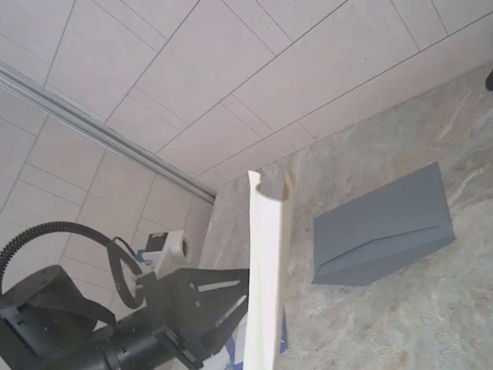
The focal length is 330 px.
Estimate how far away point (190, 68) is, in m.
0.58
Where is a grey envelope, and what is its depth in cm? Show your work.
Location: (389, 227)
Edges: (314, 263), (446, 202)
Apparent size = √((446 − 314)² + (263 − 202)²) = 145 px
Real size ≈ 22.3 cm
Depth = focal length × real size / apparent size = 330 × 22.3 / 145 = 50.8 cm
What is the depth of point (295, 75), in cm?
55.0
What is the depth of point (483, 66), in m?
0.47
